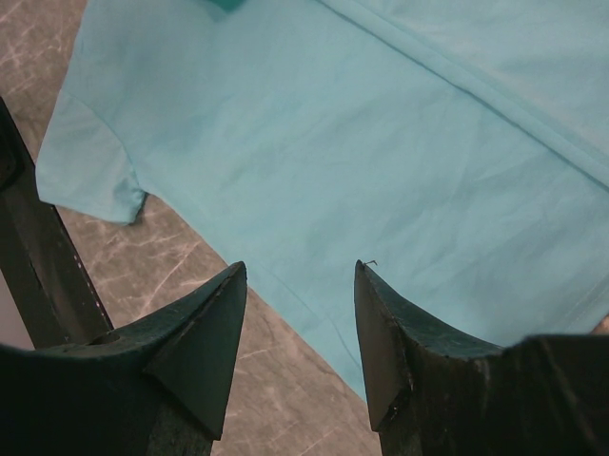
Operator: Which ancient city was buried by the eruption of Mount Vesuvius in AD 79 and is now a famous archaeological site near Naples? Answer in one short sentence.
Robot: The city was Pompeii.
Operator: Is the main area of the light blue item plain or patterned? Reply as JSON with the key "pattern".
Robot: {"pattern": "plain"}
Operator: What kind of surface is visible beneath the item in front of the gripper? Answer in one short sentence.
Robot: It is a brownish surface with a streaky, mottled look.
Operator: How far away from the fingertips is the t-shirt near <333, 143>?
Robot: 18.5 centimeters
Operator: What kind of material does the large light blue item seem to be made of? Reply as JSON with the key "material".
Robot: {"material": "fabric"}
